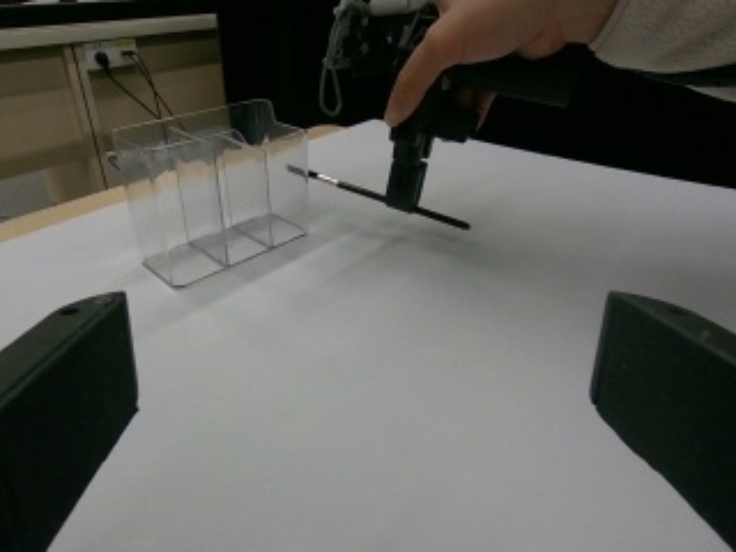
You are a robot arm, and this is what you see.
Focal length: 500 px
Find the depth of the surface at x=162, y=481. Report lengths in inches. 8.5 inches
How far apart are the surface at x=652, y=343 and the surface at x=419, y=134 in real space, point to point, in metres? 0.299 metres
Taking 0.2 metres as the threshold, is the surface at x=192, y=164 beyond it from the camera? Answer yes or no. Yes
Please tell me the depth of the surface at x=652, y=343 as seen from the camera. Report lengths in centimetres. 8.7 centimetres
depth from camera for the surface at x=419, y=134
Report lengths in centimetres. 36.4 centimetres
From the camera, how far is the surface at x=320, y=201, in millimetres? 497 millimetres
